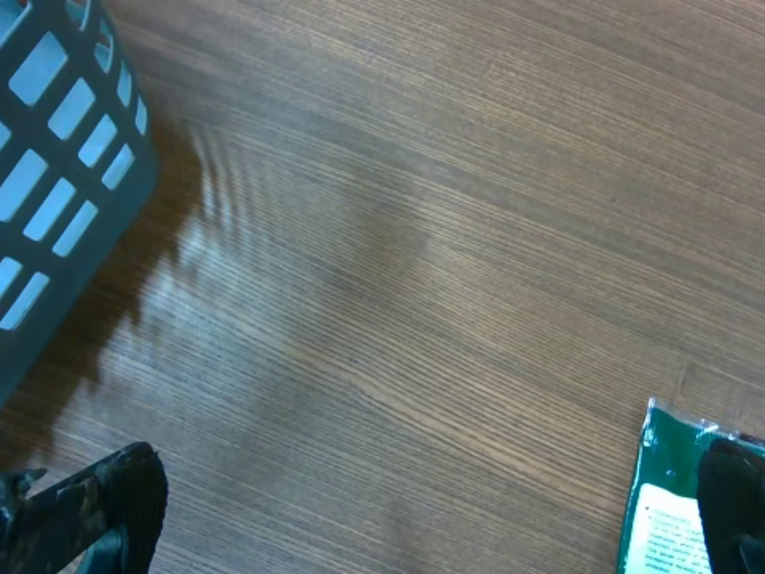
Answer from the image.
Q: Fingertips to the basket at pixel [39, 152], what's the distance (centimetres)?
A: approx. 18.8 cm
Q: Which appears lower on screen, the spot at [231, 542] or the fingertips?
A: the spot at [231, 542]
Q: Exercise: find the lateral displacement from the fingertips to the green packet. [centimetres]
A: 11.4 cm to the right
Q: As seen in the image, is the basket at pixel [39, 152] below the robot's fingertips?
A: no
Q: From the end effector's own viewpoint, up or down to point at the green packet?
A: down
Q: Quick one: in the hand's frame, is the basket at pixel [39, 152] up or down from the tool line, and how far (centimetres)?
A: 3.5 cm up
